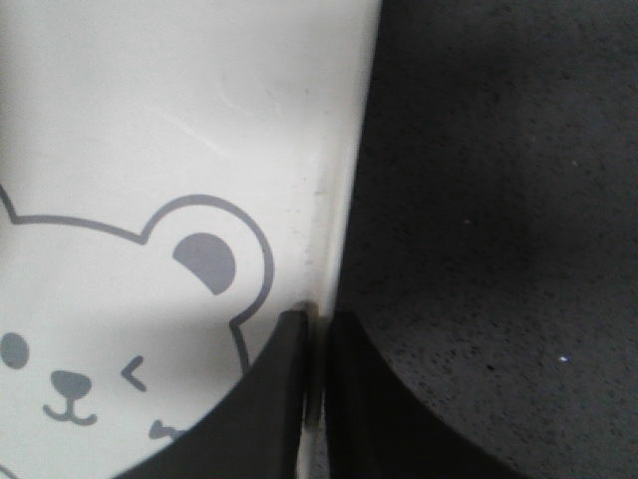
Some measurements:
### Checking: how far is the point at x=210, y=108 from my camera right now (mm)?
128mm

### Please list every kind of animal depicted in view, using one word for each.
Bear

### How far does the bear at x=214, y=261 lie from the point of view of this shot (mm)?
131mm

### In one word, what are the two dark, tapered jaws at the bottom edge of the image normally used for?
Gripping

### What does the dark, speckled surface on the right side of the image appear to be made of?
Stone or a stone-like material

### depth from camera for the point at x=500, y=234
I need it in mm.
257mm

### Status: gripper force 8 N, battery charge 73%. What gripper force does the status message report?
The reported gripper force is 8 N.

